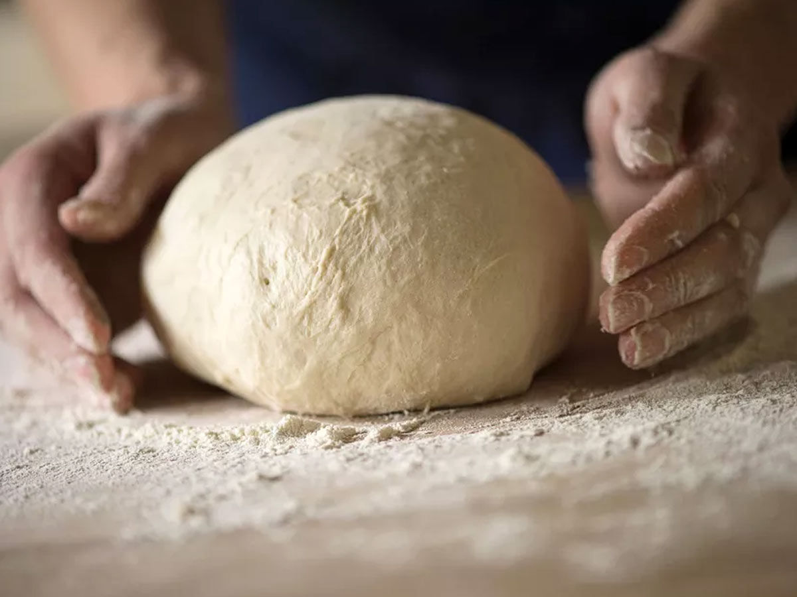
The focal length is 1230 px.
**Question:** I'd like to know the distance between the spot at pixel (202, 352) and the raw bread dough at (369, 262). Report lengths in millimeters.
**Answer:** 97 millimeters.

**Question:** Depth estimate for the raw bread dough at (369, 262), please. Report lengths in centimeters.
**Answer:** 52.6 centimeters.

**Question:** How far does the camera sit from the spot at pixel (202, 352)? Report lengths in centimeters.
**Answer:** 56.8 centimeters.

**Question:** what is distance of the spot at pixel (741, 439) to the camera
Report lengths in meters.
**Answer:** 0.462 meters.

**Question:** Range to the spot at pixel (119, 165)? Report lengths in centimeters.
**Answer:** 61.3 centimeters.

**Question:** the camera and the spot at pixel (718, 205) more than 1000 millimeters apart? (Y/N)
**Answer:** N.

